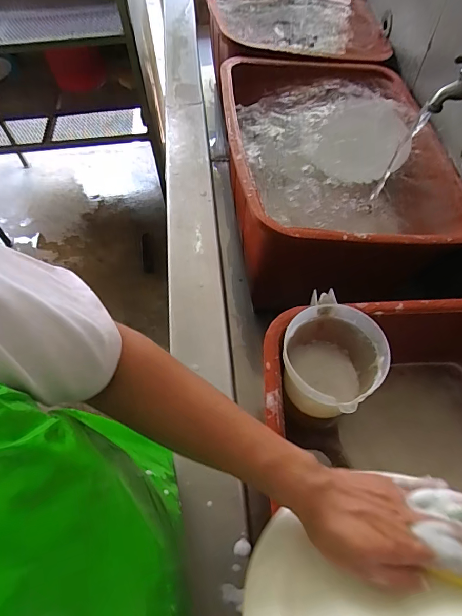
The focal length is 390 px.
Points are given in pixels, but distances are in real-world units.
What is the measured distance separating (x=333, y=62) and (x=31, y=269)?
0.916 meters

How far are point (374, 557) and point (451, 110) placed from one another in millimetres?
830

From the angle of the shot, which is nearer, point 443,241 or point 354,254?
point 443,241

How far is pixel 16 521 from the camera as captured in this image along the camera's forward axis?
174 mm

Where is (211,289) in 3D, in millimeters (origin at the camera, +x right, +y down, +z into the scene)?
(-37, -35, 748)

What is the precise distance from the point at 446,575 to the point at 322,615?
0.365 feet

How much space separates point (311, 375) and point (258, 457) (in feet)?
0.940

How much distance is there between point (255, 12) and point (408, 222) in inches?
28.60

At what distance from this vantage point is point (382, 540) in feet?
1.064

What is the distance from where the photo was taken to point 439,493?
35.3 centimetres

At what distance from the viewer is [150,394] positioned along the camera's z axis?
0.361m

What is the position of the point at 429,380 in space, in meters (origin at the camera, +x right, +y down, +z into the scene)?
(0.365, 0.134, 0.703)

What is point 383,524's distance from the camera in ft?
1.089

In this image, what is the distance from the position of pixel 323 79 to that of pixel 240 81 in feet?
0.632

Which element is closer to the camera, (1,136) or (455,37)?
(455,37)

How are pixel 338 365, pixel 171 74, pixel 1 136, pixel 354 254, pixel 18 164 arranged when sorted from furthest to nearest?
pixel 18 164, pixel 1 136, pixel 171 74, pixel 354 254, pixel 338 365

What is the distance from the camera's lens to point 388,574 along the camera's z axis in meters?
0.317

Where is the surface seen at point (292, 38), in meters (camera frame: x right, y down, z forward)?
(0.157, -0.681, 1.013)

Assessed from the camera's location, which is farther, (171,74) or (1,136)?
(1,136)

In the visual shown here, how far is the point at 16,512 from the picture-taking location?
0.176 meters

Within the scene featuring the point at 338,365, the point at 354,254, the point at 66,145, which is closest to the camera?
the point at 338,365

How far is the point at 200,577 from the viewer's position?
0.513 meters

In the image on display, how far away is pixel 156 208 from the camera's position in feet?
6.102
